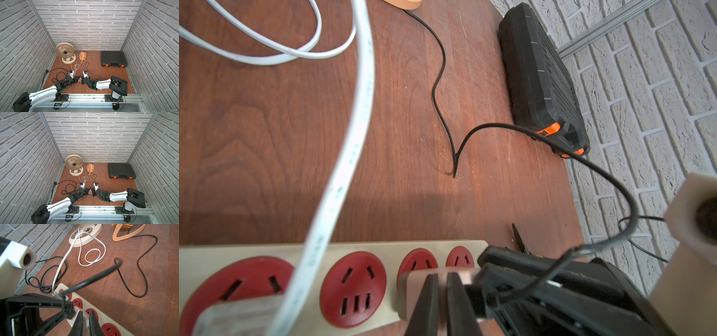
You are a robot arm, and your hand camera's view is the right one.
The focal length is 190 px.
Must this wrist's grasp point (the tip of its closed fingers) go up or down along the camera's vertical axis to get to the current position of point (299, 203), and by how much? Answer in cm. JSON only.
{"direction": "up", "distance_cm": 3.2}

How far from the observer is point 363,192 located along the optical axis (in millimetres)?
141

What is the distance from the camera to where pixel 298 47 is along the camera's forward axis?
0.133m

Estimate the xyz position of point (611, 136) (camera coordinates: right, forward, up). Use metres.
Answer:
(0.514, 0.578, 0.103)

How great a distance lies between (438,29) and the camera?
0.845 ft

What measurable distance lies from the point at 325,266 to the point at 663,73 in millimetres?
823

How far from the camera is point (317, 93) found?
0.135 metres

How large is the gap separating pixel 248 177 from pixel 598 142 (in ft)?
2.574

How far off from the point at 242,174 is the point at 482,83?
30.3cm

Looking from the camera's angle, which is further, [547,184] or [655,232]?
[655,232]

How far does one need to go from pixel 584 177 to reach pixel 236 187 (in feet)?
2.539

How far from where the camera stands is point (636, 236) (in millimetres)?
532

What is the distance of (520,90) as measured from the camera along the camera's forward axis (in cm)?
38.2

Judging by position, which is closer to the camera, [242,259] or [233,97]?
[242,259]

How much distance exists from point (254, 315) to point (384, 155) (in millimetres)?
112

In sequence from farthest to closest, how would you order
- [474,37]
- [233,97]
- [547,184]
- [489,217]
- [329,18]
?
1. [547,184]
2. [474,37]
3. [489,217]
4. [329,18]
5. [233,97]

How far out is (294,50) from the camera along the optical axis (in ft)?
0.413

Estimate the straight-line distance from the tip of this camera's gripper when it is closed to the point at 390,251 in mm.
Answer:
40

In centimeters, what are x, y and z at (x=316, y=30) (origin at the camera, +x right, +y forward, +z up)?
(-9.7, 14.3, 10.1)

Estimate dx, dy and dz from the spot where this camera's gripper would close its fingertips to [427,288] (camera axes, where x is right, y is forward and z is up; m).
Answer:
(-0.007, -0.015, 0.004)

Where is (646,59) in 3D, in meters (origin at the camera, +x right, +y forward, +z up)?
(0.573, 0.532, 0.300)

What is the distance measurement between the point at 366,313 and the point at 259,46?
0.164 metres

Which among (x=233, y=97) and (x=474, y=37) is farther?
(x=474, y=37)

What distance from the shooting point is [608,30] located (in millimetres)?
597

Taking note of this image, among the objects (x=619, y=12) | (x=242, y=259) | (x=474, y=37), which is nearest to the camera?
(x=242, y=259)

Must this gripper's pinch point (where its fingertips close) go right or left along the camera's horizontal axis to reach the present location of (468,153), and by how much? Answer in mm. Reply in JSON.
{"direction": "right", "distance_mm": 30}

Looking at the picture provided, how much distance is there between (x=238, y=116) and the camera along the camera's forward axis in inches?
4.12
